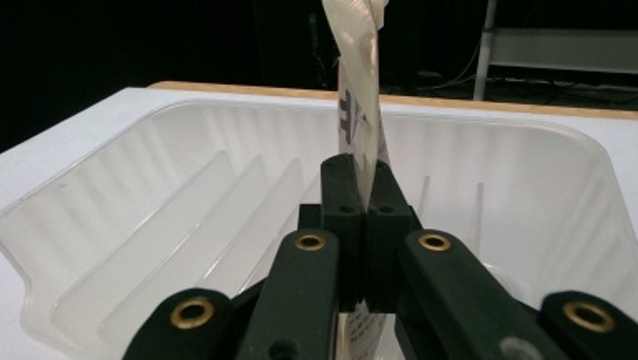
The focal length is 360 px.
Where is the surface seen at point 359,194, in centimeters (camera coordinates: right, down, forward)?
(1.0, 0.4, 9.0)

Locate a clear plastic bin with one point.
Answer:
[135,223]

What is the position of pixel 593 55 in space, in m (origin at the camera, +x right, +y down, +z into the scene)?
(1.066, -0.484, 1.376)

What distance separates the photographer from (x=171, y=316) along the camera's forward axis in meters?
0.057

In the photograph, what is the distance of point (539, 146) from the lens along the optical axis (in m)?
0.157

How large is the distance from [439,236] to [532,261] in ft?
0.449

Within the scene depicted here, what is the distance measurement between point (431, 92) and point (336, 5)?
1950 mm

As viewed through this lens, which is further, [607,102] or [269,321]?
[607,102]

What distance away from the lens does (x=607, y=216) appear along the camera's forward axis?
4.67 inches

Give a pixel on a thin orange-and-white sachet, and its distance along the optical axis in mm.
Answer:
(359,115), 93 mm

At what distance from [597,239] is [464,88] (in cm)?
193.3

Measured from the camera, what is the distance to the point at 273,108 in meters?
0.206

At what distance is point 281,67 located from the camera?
5.078ft

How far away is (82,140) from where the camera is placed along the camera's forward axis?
0.417 metres

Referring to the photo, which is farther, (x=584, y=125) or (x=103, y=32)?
(x=103, y=32)

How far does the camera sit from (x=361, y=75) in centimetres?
8.9

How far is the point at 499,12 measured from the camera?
1.346 m

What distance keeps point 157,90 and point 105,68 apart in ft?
2.574

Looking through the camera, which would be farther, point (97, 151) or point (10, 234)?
point (97, 151)
